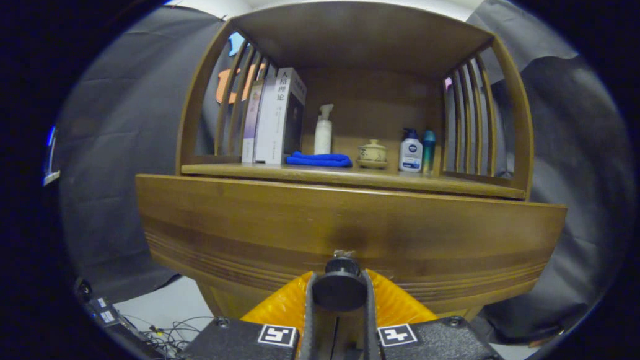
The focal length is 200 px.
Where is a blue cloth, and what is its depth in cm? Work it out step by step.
Pixel: (333, 160)
Edge pixels: (287, 157), (351, 161)
Span in the image = √((351 - 287)² + (161 - 157)²) = 64 px
Actual span ≈ 13.8 cm
Depth = focal length · actual span / span in the image = 200 · 13.8 / 64 = 43.1 cm
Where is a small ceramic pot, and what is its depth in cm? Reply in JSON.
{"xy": [371, 150], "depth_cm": 48.0}
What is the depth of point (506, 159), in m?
0.671
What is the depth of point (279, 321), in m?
0.074
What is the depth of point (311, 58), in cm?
43.7
